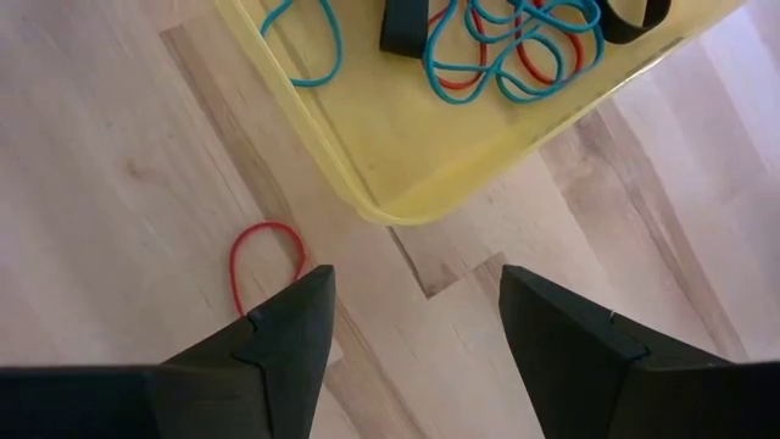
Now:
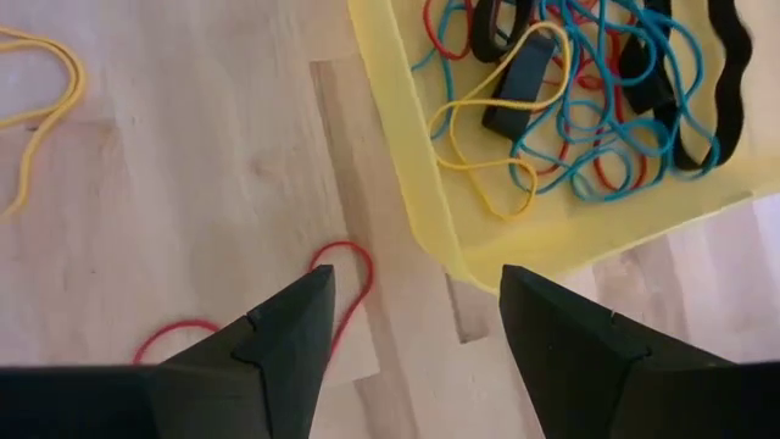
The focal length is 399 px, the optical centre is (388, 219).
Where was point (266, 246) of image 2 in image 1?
[170, 253]
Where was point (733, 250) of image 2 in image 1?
[701, 112]
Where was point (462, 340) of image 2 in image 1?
[428, 294]
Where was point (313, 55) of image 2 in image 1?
[161, 23]
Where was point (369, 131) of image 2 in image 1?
[252, 91]
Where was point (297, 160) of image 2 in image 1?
[178, 147]
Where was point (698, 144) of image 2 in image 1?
[631, 4]
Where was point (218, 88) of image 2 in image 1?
[57, 90]
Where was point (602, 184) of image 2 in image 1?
[536, 80]
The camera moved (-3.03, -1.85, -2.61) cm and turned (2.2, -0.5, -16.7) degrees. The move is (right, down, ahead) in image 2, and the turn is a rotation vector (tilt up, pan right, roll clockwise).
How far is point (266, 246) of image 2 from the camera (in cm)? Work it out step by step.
In image 1: (170, 253)
Lens distortion: small
With the camera's turn undone = (170, 253) rotated by (-2.2, 0.5, 16.7) degrees = (171, 205)
Parallax in x = 171 - 266 = -95 px
Pixels from centre = 171 - 388 = -217 px
Depth = (focal length * move right - pixels from centre * move ahead) / parallax = (399 * (-3.03) - (-217) * (-2.61)) / (-95) = (-1208.97 - 566.37) / (-95) = -1775.34 / (-95) = 18.7 cm
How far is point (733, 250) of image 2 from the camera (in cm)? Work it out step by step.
In image 1: (701, 112)
Lens distortion: small
With the camera's turn undone = (701, 112) rotated by (-2.2, 0.5, 16.7) degrees = (720, 222)
Parallax in y = 222 - 250 = -28 px
Pixels from centre = 222 - 219 = 3 px
Depth = (focal length * move down - pixels from centre * move ahead) / parallax = (399 * (-1.85) - 3 * (-2.61)) / (-28) = (-738.15 - (-7.83)) / (-28) = -730.32 / (-28) = 26.1 cm
